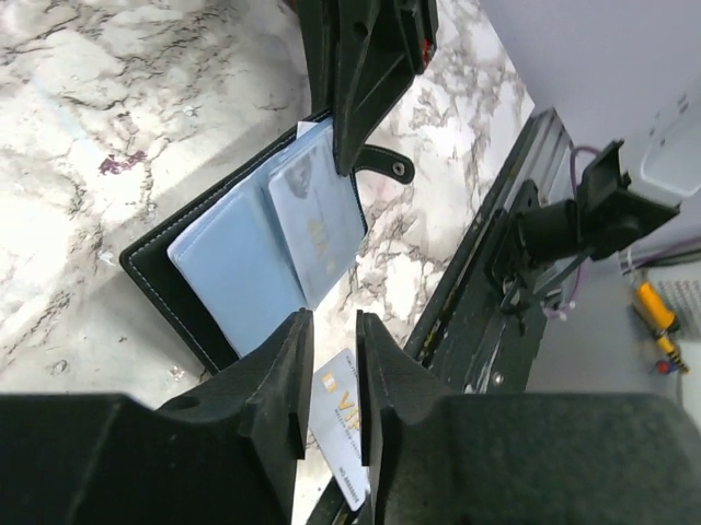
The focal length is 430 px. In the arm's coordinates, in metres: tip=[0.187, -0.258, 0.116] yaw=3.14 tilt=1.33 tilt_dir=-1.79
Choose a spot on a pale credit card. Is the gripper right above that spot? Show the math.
Pale credit card: pixel (334, 415)
Spot straight below the gripper: (209, 359)
Error right in the image ≈ 0.086 m
Error up in the image ≈ -0.025 m
Image right, in the arm's axes = (cos(yaw), sin(yaw)) = (cos(3.14), sin(3.14)) = (-1.000, 0.002)
Image up, in the arm's axes = (-sin(yaw), cos(yaw)) = (-0.002, -1.000)
Move = error right × image right + error up × image up = 0.086 × (-1.000, 0.002) + (-0.025) × (-0.002, -1.000) = (-0.086, 0.025) m
Target = tip + move = (0.187, -0.258) + (-0.086, 0.025) = (0.101, -0.233) m
Distance to move = √((-0.086)² + 0.025²) = 0.090 m
Lined up (within 0.02 m)? 0.090 ≥ 0.02, so no
